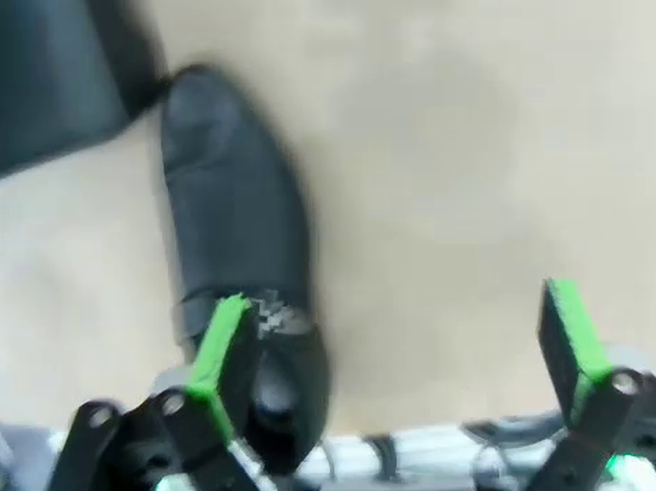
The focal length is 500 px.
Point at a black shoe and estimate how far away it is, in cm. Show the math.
Position in the image: (233, 193)
Edge pixels: (182, 277), (309, 260)
Apparent size = √((309 - 182)² + (277 - 260)²) = 128 px
Real size ≈ 8.1 cm
Depth = focal length · real size / apparent size = 500 · 8.1 / 128 = 31.6 cm
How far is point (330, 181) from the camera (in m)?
0.334
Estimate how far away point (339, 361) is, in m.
0.376
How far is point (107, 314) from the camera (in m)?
0.375
